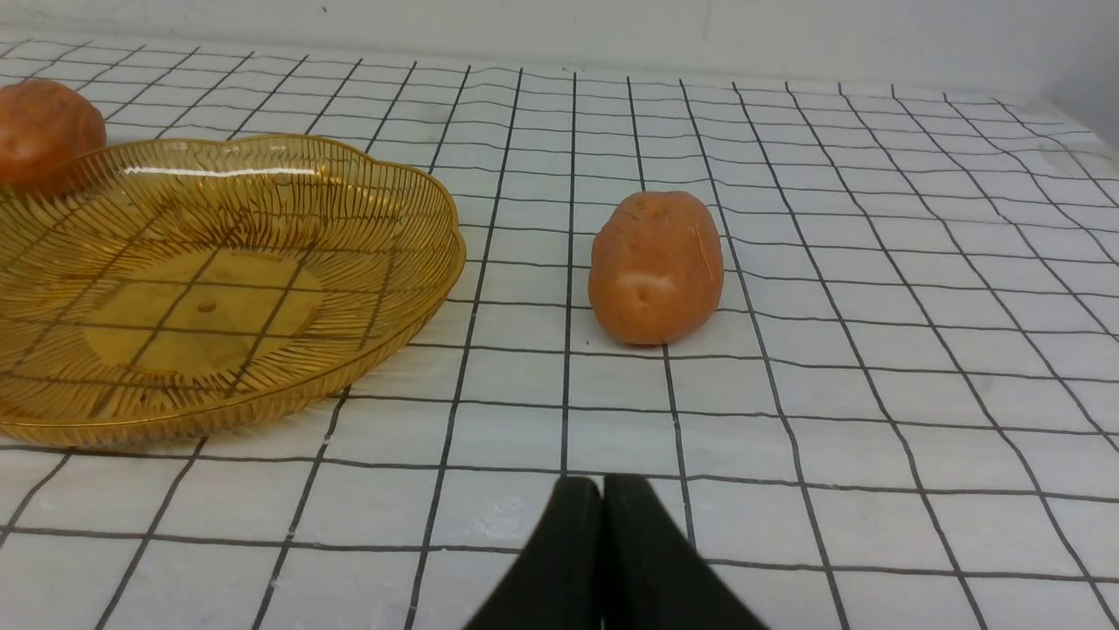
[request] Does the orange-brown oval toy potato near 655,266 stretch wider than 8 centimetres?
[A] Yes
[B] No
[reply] [B] No
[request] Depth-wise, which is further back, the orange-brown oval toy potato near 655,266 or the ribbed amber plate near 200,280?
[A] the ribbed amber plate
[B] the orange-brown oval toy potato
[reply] [A] the ribbed amber plate
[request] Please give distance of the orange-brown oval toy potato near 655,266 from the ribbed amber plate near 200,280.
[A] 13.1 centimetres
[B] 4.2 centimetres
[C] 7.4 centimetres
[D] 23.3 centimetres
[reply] [D] 23.3 centimetres
